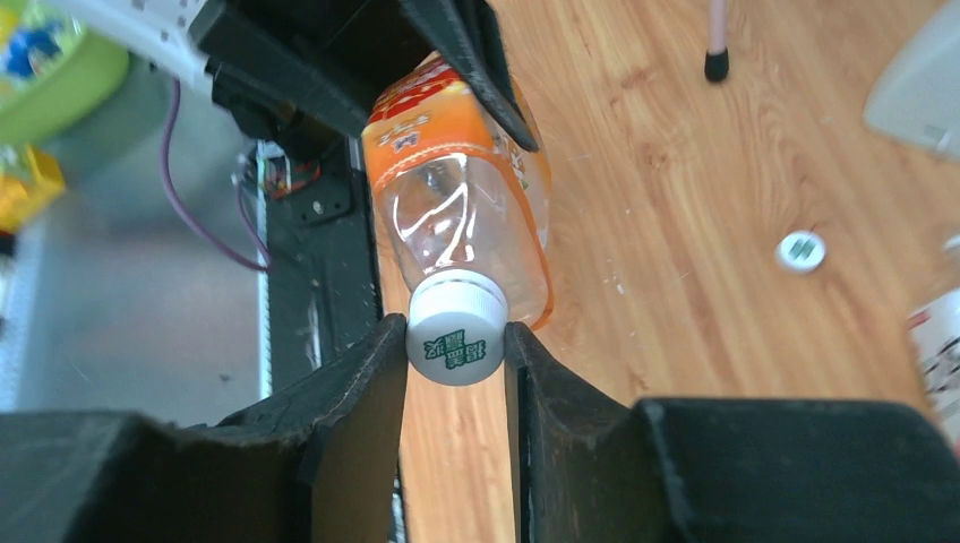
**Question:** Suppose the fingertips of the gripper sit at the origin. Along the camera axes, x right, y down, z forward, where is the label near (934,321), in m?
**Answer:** [0.286, 0.014, 0.144]

